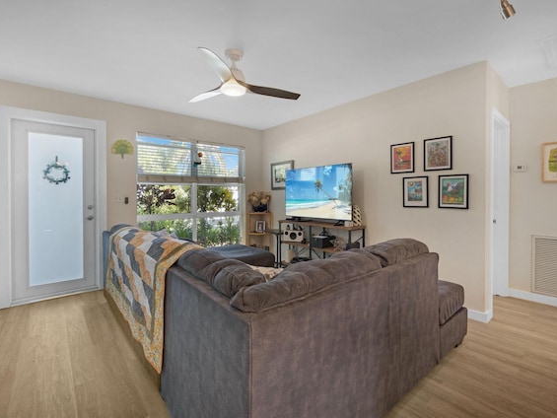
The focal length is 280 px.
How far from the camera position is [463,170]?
110 inches

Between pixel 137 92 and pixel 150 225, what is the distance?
1790 mm

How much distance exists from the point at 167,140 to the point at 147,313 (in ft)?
10.1

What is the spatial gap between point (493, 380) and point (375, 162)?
2406mm

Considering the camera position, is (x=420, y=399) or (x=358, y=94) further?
(x=358, y=94)

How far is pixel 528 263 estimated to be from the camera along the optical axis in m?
3.21

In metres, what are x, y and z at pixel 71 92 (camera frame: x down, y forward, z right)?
(-1.37, 3.33, -2.44)

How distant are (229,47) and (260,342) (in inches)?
91.3

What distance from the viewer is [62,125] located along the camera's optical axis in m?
3.36

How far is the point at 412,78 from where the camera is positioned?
3053 mm

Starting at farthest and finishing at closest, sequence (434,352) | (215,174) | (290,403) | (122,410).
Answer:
1. (215,174)
2. (434,352)
3. (122,410)
4. (290,403)

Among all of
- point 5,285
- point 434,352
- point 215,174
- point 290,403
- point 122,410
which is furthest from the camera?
point 215,174

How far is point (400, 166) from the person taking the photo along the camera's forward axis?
328 centimetres

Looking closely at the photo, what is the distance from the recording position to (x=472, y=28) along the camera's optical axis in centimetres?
213

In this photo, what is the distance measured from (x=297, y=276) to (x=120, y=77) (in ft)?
9.69

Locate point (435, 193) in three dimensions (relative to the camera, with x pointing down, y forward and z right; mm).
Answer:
(-160, 3007, 1652)

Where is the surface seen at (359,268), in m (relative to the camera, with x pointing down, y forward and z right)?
(0.29, 1.39, 0.40)

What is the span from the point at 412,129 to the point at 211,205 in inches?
123

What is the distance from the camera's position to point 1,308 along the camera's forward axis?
300 cm

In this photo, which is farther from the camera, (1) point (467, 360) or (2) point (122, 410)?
(1) point (467, 360)

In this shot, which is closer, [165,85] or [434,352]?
[434,352]

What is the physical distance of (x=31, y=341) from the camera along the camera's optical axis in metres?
2.33

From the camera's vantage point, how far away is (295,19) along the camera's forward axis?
2023 mm
